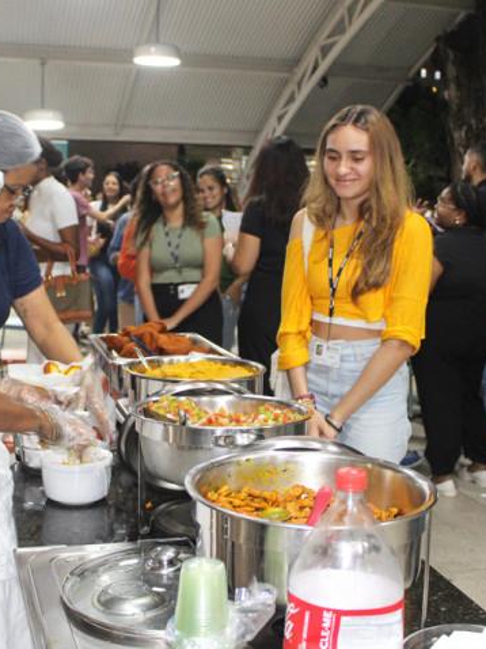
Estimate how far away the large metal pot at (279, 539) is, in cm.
128.7
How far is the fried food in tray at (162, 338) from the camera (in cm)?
310.4
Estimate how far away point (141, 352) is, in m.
3.042
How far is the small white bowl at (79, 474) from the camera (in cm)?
184.9
